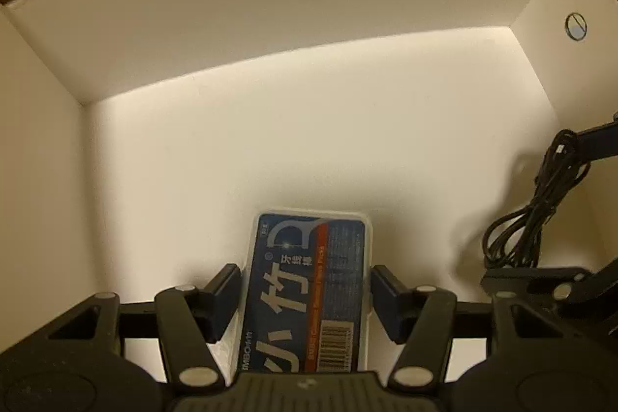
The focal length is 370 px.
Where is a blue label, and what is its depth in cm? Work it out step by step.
Location: (308, 264)
Edges: (243, 291), (363, 297)
Apparent size = √((363 - 243)² + (297 - 291)²) = 120 px
True size ≈ 4.8 cm
Distance from the camera = focal length · true size / apparent size = 370 · 4.8 / 120 = 14.8 cm
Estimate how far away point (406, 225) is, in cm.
20.3
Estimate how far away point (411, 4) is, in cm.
21.0
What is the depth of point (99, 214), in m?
0.191
